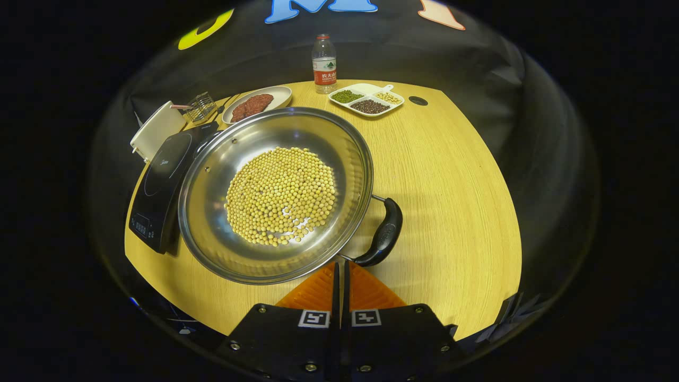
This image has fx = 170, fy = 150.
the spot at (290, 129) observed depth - 25.5 centimetres
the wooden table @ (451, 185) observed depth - 24.7 centimetres
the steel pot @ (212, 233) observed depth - 18.4 centimetres
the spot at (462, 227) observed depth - 21.0 centimetres
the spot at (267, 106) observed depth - 38.3 centimetres
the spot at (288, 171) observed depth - 24.7 centimetres
